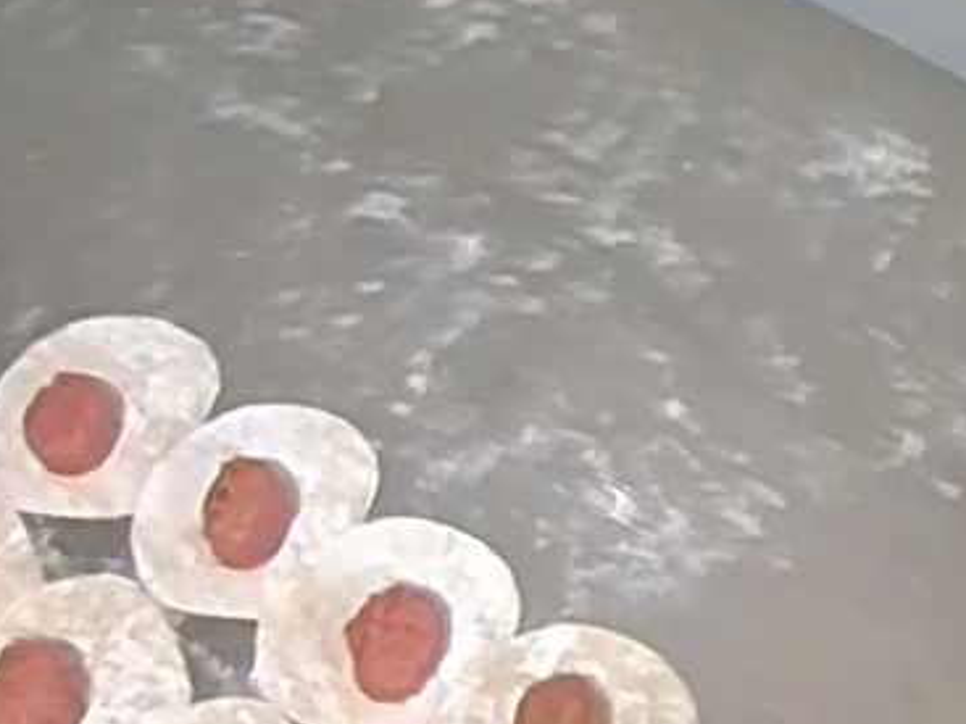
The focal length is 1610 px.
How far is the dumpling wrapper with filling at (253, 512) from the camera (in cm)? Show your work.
Edges: (149, 593), (344, 419)
Actual span ≈ 9.5 cm
Span in the image = √((344 − 149)² + (593 − 419)²) = 261 px
Depth = focal length × actual span ÷ span in the image = 1610 × 9.5 ÷ 261 = 58.6 cm
